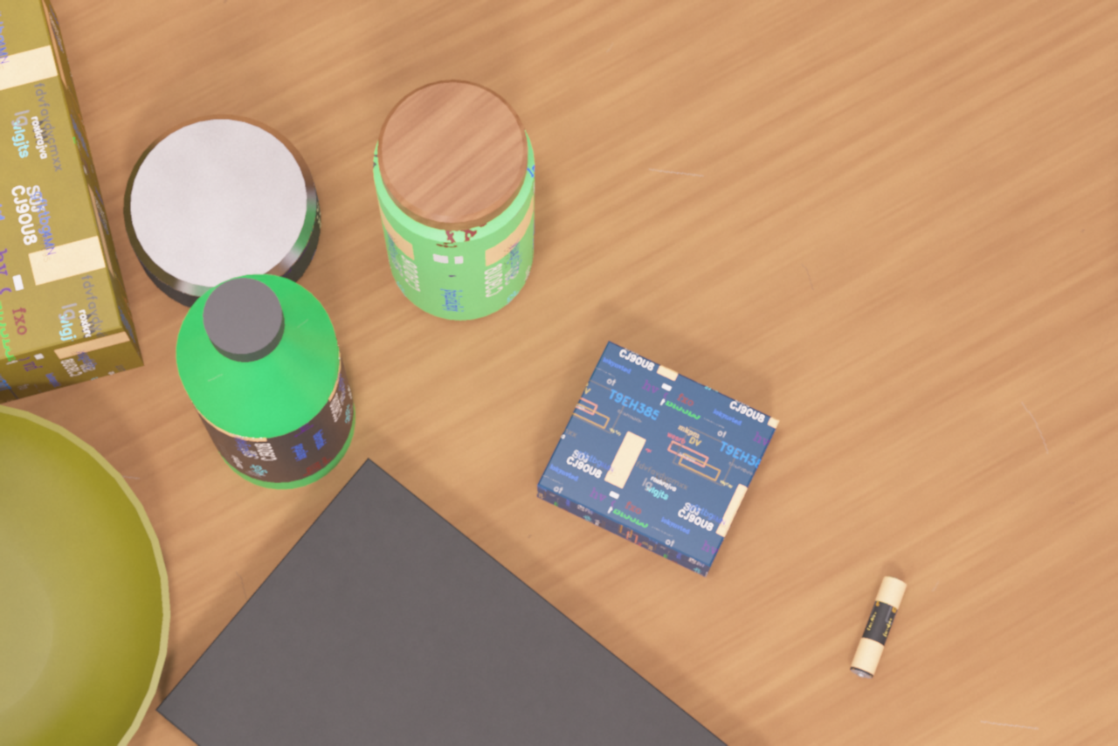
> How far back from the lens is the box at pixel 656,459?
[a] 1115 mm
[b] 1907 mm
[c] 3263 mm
[a] 1115 mm
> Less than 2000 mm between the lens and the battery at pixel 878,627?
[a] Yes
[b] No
[a] Yes
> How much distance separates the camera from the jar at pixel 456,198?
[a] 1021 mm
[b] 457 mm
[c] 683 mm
[a] 1021 mm
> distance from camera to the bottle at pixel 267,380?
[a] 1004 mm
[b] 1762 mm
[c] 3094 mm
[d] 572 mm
[a] 1004 mm
